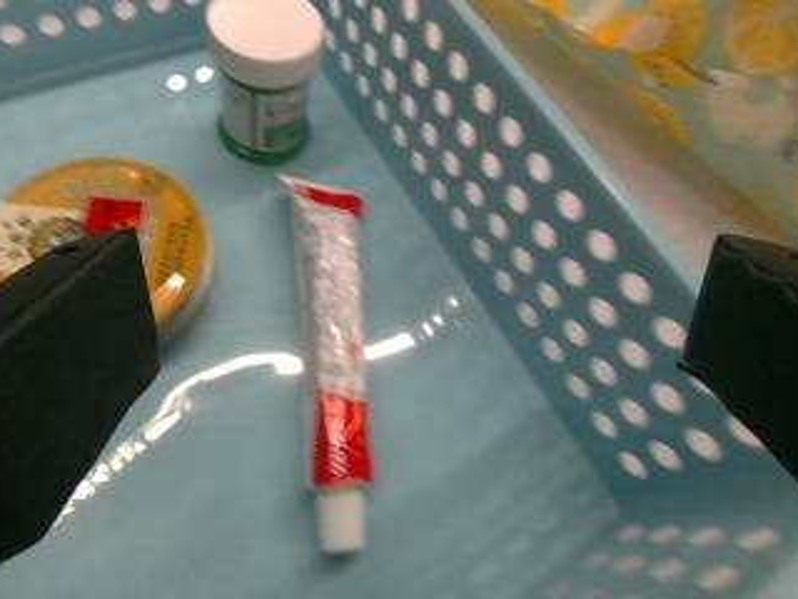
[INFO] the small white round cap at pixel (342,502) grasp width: 1.3 centimeters
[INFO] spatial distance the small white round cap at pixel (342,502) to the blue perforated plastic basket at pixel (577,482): 8.5 centimeters
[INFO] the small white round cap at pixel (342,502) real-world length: 1.8 centimeters
